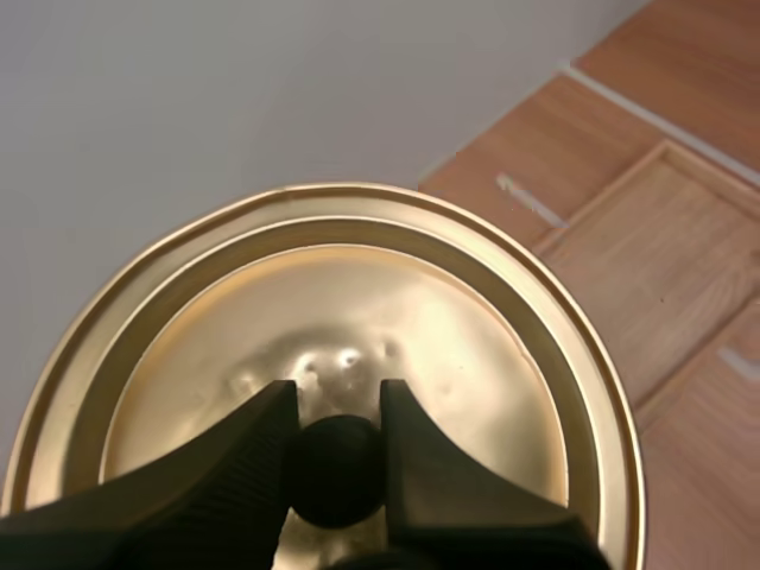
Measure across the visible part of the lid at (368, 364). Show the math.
Physical size ≈ 15.8 cm
Opposite edges: (64, 338), (620, 387)
Size in the image = √((620 − 64)² + (387 − 338)²) = 558 px
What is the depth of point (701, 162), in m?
0.429
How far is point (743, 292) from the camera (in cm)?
38.7
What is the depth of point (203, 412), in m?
0.136
